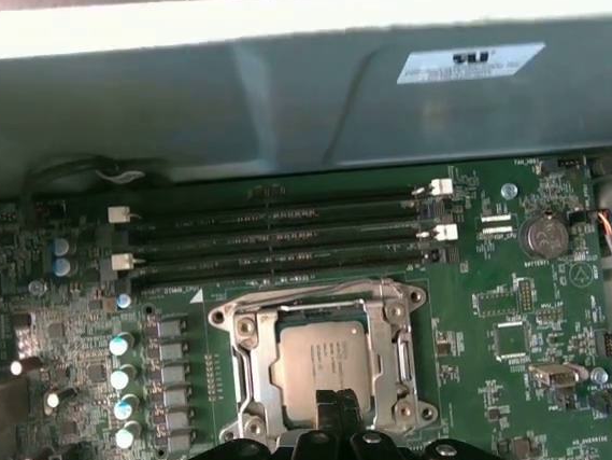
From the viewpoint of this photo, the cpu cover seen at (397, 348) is 19.5 centimeters away.
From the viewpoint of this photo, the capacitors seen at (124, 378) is 18.7 centimeters away.
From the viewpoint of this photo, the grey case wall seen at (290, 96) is 11.2 centimeters away.
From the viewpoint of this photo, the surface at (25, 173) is 16.4 centimeters away.
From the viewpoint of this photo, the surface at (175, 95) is 11.1 centimeters away.
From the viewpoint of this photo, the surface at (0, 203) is 19.9 centimeters away.
